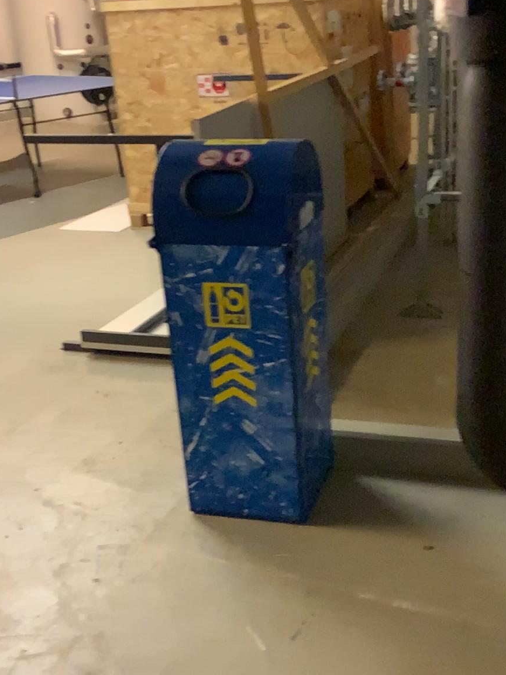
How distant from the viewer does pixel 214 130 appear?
13.5 feet

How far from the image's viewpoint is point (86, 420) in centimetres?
347

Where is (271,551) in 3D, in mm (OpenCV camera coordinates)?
(51, 606, 2598)

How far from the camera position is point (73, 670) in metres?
2.18

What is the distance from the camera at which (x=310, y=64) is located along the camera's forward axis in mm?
4858

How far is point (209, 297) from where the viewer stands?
8.19ft

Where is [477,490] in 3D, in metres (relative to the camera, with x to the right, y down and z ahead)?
(0.68, 0.47, 2.78)

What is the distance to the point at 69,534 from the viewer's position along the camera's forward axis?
9.00 ft

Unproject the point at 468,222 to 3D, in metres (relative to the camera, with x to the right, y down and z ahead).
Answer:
(0.46, -0.25, 1.98)

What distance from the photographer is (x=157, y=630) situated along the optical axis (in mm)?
2301

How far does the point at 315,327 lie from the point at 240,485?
0.52 meters

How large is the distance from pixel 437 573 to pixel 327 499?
0.50 metres

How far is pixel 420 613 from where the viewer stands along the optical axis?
7.48ft

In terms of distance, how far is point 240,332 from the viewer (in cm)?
252
